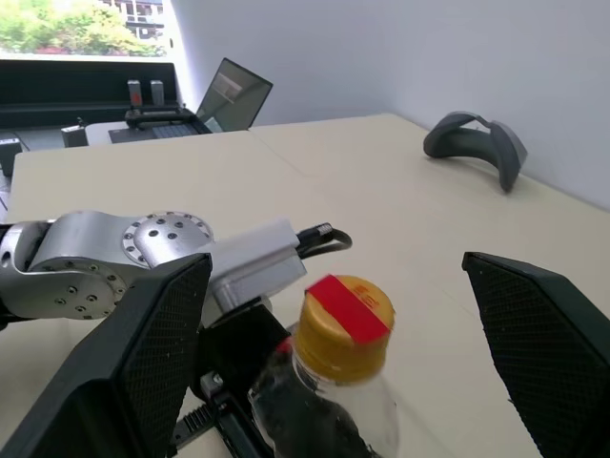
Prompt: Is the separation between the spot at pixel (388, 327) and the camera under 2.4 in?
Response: nope

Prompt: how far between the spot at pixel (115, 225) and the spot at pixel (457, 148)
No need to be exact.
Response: Just about 24 in.

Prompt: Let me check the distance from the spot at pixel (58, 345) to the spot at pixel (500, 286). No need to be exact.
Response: About 13 in apart.

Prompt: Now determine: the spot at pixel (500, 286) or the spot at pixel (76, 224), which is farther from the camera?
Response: That's the spot at pixel (76, 224).

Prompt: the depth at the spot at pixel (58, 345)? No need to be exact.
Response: Depth: 11 in.

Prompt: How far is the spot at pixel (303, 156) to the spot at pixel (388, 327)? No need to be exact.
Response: ~22 in

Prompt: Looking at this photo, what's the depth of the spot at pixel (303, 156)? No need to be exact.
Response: It's roughly 25 in from the lens.

